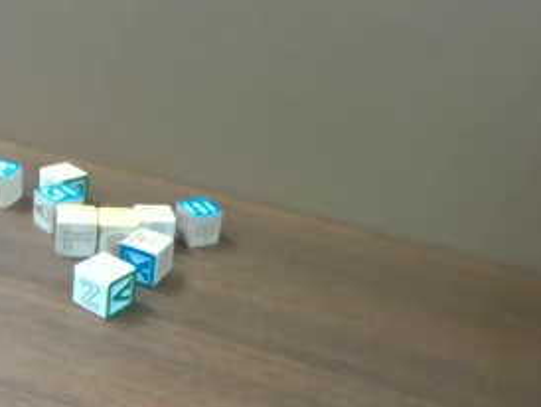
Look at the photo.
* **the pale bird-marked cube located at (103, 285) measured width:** 41 mm
